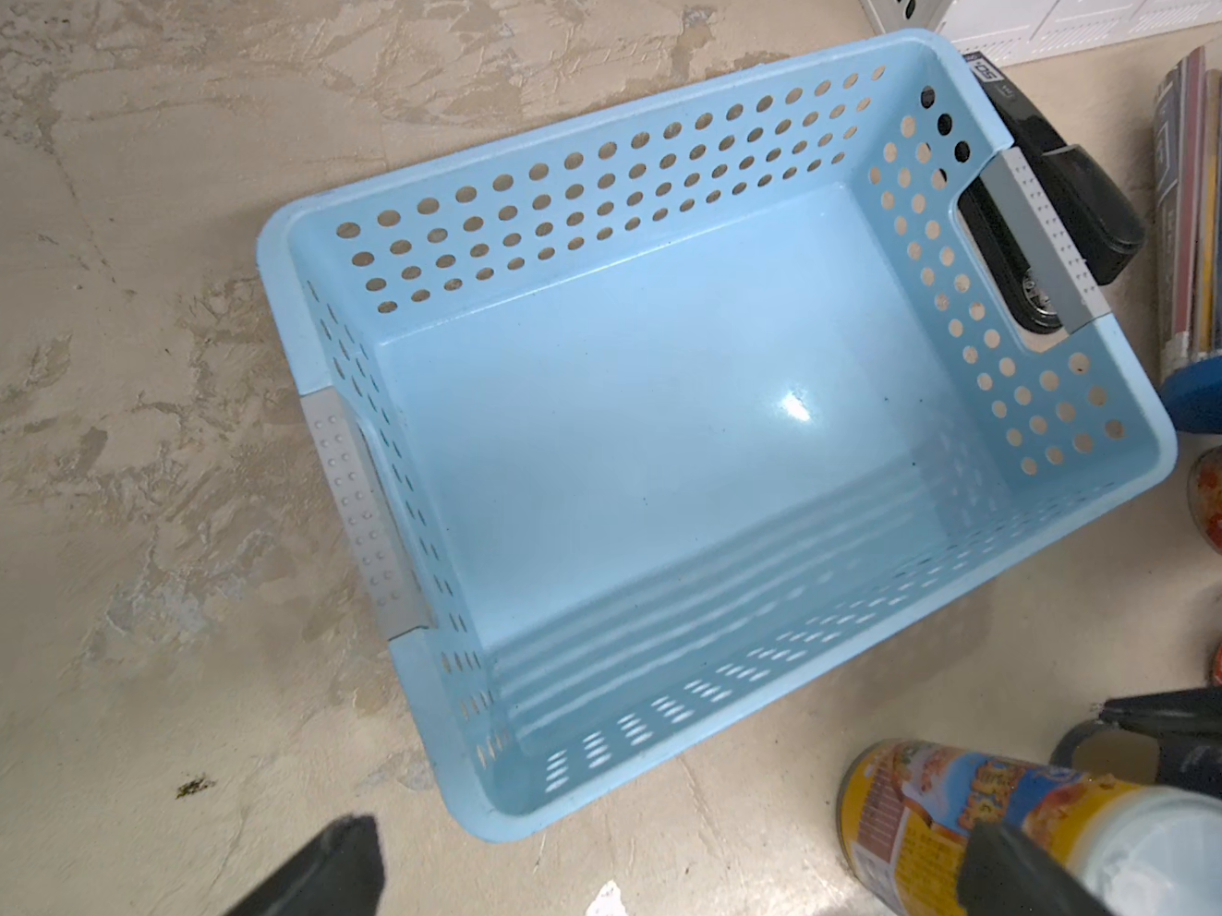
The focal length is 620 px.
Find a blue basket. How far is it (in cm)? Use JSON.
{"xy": [691, 418], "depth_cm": 30.2}
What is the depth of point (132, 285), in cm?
27.5
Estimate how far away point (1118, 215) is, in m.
0.30
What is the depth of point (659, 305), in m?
0.31
